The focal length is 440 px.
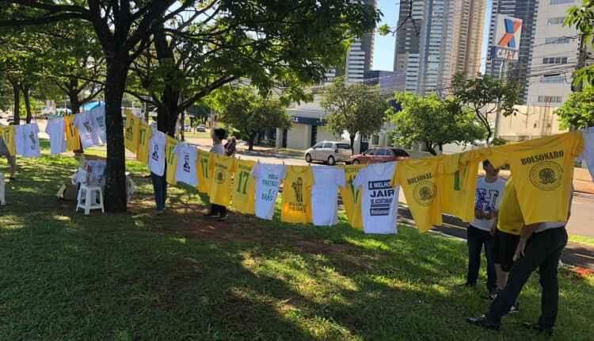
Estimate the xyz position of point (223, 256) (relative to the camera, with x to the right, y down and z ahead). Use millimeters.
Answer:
(-997, 1169, 6008)

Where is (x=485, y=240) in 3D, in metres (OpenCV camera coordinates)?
(2.11, 0.78, 4.93)

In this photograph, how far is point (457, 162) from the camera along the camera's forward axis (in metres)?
4.66

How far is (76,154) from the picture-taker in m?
14.6

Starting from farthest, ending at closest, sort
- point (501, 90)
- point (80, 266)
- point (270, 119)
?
point (270, 119) → point (501, 90) → point (80, 266)

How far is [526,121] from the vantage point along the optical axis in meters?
41.8

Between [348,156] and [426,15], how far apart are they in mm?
20088

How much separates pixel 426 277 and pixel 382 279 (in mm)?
658

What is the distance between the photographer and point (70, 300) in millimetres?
4289

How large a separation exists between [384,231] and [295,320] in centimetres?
179

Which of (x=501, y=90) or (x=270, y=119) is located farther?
(x=270, y=119)

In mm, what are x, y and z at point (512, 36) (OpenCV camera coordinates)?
(13312, -8280, 27234)

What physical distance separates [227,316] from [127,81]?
11.8m

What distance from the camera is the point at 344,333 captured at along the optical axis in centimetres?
399

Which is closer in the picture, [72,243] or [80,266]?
[80,266]

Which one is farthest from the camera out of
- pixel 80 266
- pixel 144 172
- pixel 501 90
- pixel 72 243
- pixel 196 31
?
pixel 501 90

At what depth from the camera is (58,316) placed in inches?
155

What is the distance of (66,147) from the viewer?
10.1 m

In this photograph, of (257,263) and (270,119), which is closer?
(257,263)

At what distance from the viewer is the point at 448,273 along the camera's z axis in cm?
595

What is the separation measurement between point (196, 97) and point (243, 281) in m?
7.19

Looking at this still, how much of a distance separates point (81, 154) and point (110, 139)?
141 inches

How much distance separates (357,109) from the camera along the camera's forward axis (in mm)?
32812
